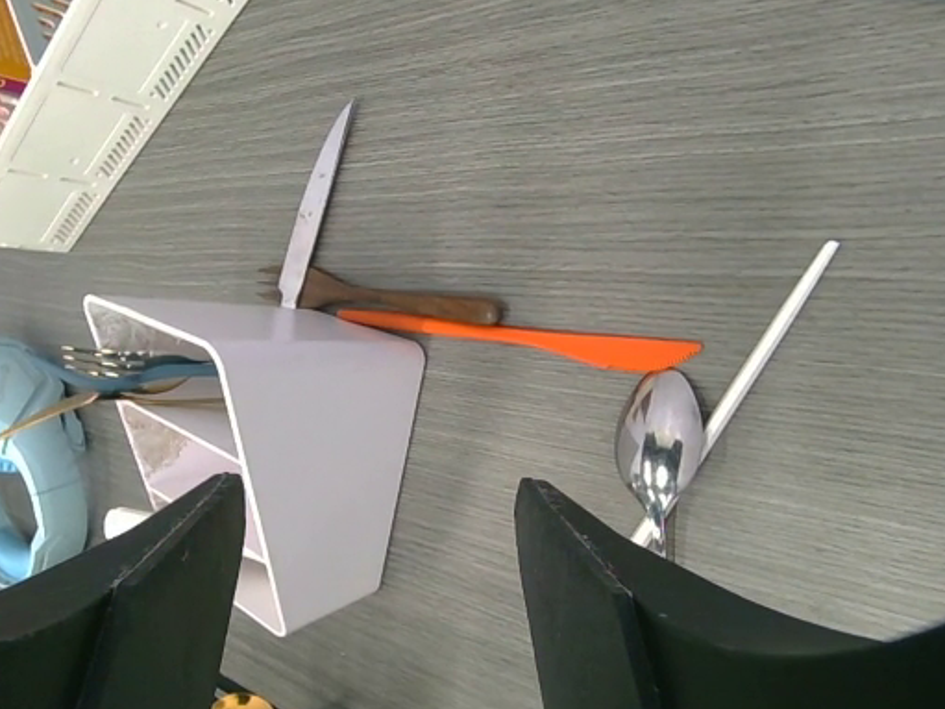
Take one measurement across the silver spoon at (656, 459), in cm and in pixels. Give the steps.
Physical size ≈ 3.2 cm
Opposite edges: (616, 448), (695, 471)
Apparent size = sqrt((695 - 616)^2 + (471 - 448)^2) = 82 px
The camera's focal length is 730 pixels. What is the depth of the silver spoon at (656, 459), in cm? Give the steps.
Depth = focal length * physical size / apparent size = 730 * 3.2 / 82 = 28.5 cm
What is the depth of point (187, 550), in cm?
10.6
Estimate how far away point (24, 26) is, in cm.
42.6
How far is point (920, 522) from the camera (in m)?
0.243
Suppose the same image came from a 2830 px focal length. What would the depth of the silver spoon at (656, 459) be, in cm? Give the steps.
Depth = focal length * physical size / apparent size = 2830 * 3.2 / 82 = 110.4 cm
